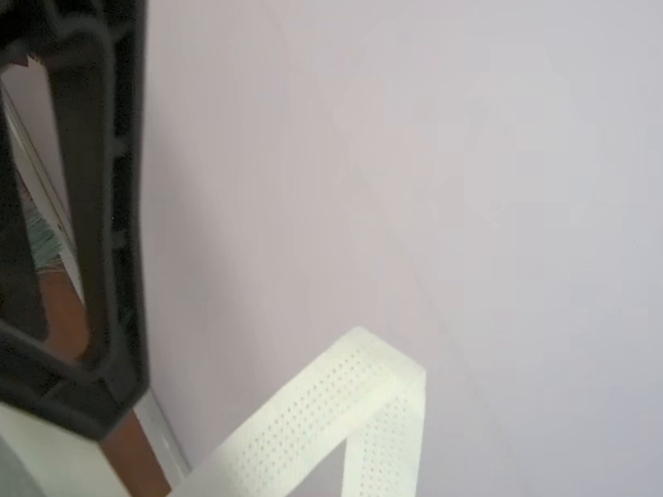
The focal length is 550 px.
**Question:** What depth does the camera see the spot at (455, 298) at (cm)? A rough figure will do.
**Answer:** 45 cm

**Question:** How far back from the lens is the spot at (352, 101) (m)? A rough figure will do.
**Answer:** 0.45 m

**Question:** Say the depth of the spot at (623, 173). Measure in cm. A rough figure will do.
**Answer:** 41 cm

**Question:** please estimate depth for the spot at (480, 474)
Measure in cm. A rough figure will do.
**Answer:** 46 cm

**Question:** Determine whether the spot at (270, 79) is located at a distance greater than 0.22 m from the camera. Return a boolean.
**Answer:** True

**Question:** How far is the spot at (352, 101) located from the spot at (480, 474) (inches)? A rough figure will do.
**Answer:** 11 in

